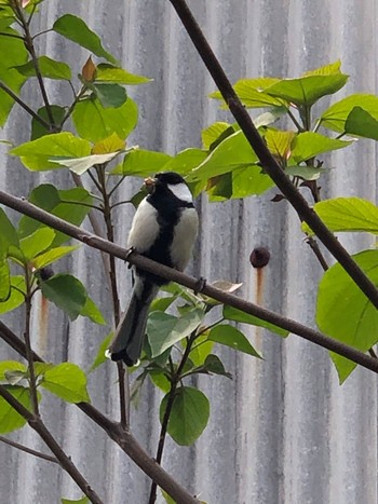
the bird @ [159, 245] estimated length: 15.3 centimetres.
grip width for the bird @ [159, 245]: 4.8 centimetres.
the twig @ [29, 343] grip opening: 0.3 centimetres.
